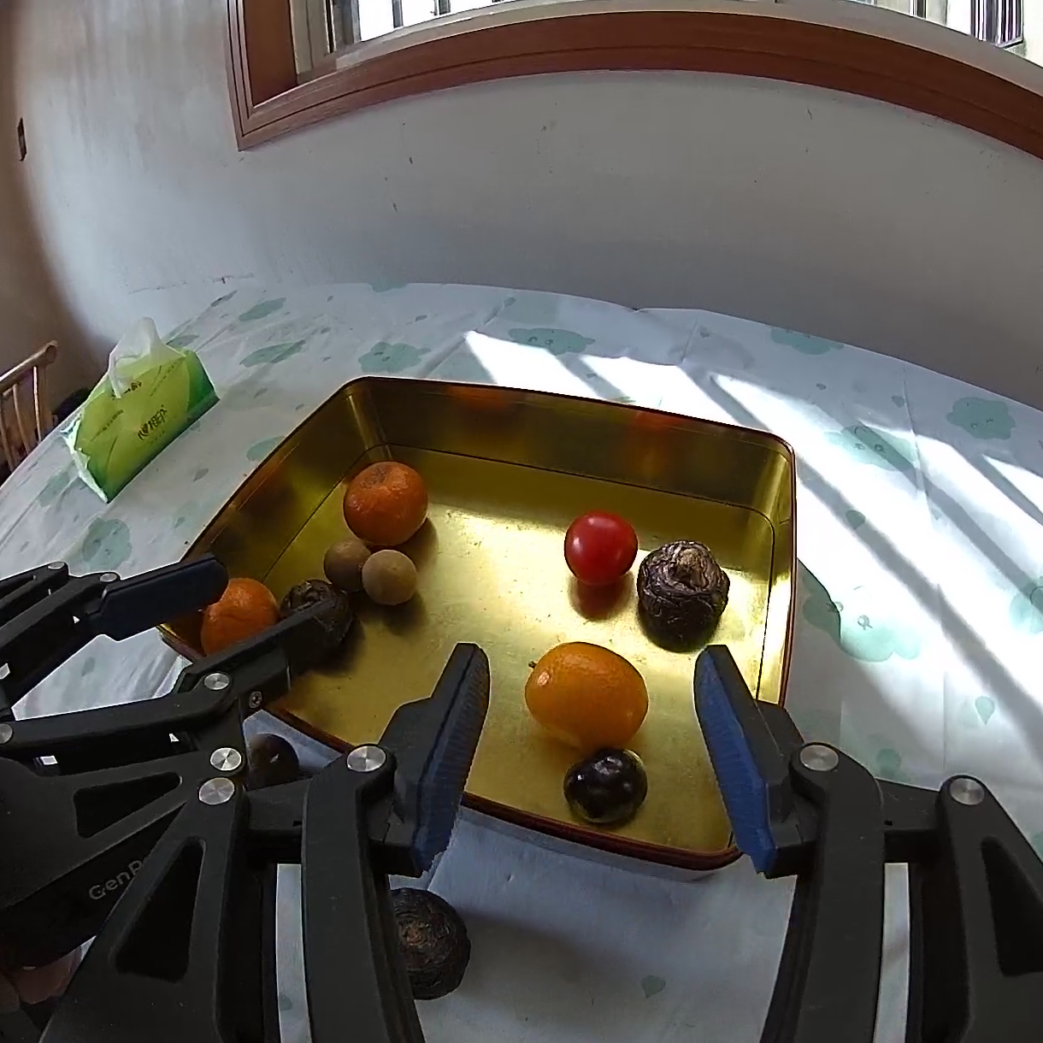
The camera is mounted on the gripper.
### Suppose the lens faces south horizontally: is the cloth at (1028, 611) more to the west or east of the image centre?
west

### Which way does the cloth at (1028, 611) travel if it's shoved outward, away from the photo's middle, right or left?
right

